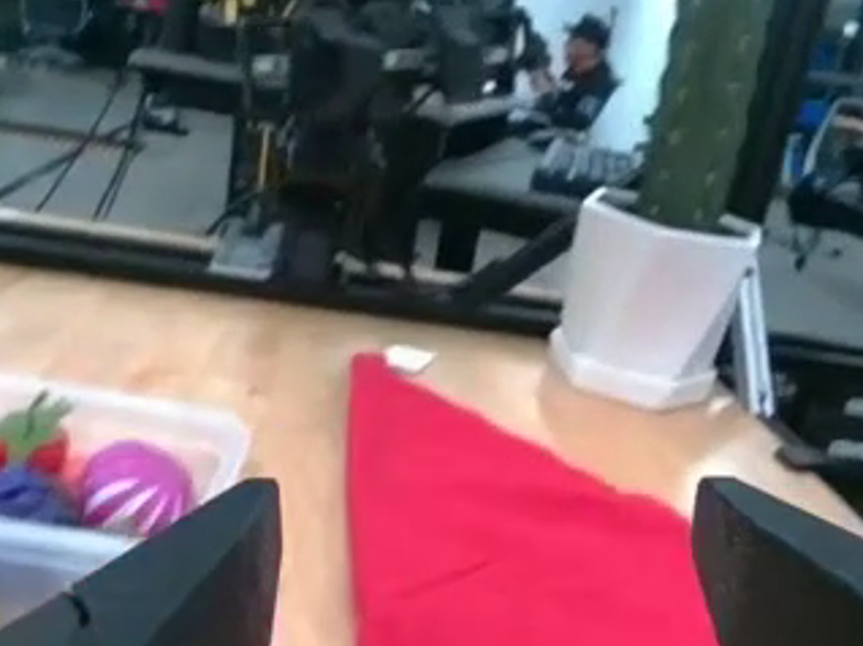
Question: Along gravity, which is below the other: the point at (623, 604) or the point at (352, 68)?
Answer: the point at (623, 604)

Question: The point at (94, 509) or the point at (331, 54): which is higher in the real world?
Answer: the point at (331, 54)

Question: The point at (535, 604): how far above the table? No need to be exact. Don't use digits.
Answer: zero centimetres

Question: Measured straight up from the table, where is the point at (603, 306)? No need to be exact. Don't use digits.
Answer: seven centimetres

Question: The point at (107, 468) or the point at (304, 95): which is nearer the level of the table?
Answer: the point at (107, 468)

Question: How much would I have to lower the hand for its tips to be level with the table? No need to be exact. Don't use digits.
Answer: eighteen centimetres

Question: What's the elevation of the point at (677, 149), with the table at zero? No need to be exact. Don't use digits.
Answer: eighteen centimetres

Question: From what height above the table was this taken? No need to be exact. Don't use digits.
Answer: twenty-four centimetres

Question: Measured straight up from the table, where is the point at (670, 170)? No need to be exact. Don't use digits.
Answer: seventeen centimetres

